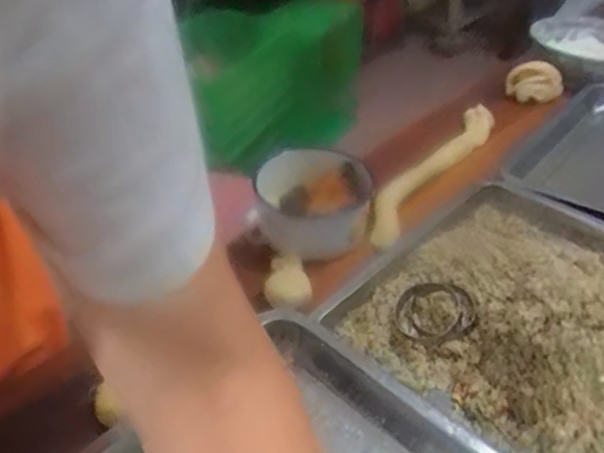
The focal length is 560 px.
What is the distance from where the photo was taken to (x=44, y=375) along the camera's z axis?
55.7cm

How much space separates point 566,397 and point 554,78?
75.6cm

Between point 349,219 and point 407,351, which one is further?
point 349,219

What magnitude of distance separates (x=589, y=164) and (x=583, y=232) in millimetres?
407

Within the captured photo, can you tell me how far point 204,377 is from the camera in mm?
274

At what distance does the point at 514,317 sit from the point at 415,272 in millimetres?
146

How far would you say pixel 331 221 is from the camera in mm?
693

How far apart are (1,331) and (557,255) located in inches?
23.36

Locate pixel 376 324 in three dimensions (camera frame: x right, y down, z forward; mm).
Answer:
(78, 103, 587)

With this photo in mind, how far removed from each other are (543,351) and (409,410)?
6.03 inches

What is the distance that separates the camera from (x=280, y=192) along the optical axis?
77.4 cm

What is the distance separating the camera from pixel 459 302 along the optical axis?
0.596 metres

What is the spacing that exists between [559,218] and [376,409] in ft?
1.526

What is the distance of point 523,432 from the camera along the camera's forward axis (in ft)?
1.619

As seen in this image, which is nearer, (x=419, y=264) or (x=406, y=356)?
(x=406, y=356)

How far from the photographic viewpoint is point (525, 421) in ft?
1.633

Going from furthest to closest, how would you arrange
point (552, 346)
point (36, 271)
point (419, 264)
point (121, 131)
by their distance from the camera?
point (419, 264) → point (36, 271) → point (552, 346) → point (121, 131)

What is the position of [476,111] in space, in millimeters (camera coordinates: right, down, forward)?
(307, -203, 983)

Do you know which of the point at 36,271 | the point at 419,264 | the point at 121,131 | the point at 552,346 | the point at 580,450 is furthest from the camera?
the point at 419,264

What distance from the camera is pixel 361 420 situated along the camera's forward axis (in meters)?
0.459

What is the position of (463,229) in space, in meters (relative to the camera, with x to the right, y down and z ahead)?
(0.215, 0.004, 0.741)

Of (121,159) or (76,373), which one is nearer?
(121,159)

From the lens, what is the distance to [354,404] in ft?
1.523
